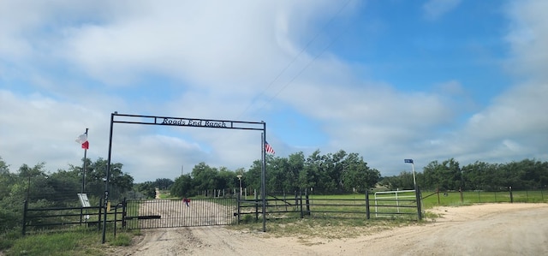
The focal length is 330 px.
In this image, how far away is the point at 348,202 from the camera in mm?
39375

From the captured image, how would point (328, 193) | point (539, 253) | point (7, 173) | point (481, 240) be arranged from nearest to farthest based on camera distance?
point (539, 253) → point (481, 240) → point (7, 173) → point (328, 193)

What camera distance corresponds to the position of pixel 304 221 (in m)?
17.2

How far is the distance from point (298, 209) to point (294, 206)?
1083mm

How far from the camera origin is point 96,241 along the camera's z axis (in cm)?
1199

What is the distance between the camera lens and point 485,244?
10.1m

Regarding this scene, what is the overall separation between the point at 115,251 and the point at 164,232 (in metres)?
4.24

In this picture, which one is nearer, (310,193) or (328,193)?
(310,193)

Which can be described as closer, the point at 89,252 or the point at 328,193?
the point at 89,252

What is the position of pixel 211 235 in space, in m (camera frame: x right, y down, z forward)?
(-2.49, 4.33, 13.45)

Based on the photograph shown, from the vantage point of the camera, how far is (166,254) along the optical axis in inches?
392

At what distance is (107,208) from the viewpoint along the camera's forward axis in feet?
39.4

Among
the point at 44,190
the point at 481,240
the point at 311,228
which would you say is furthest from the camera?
the point at 44,190

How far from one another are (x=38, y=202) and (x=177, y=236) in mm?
9402

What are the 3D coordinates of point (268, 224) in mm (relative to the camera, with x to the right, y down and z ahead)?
(-271, 4718, 16328)

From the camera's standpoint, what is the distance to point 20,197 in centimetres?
1814

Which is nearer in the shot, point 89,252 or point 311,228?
point 89,252

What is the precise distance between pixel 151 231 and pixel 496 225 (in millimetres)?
15138

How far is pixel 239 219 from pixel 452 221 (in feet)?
35.5

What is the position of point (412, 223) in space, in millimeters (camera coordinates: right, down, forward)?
(6698, 4603, 16219)

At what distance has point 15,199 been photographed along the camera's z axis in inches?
701

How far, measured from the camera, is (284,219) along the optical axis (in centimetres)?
1798

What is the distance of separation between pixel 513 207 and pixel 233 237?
24.6 metres
